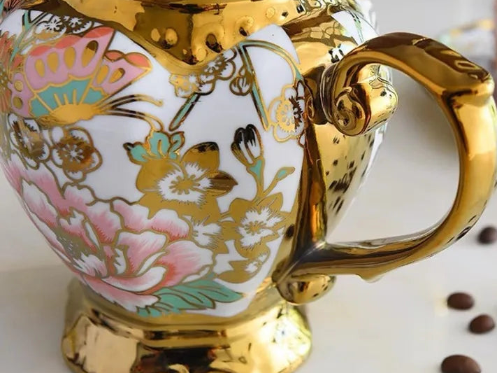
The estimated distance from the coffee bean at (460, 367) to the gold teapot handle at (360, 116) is 0.110 metres.
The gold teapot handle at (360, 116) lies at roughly 0.425 metres from the camera.
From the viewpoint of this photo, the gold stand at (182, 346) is 0.481 metres away.
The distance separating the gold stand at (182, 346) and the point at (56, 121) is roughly 0.095 metres.
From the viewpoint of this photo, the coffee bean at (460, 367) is 0.491 metres away.
